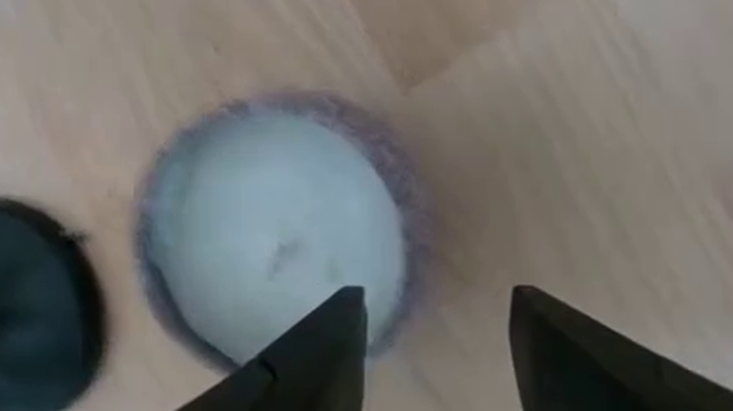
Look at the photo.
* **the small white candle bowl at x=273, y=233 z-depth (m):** 0.125
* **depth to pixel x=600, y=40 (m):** 0.125
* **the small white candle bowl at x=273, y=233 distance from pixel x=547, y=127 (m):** 0.066
